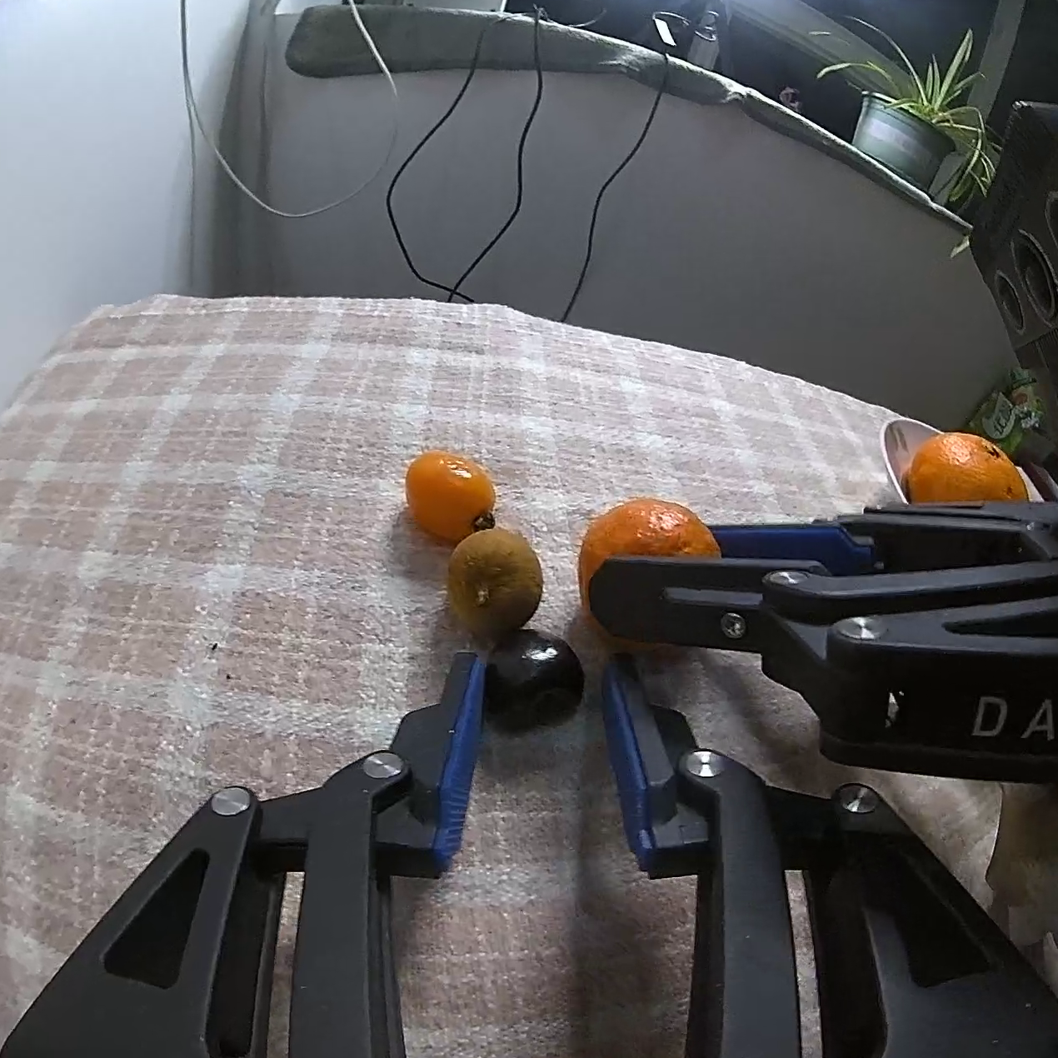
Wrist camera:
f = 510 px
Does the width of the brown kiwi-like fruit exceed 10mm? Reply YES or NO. YES.
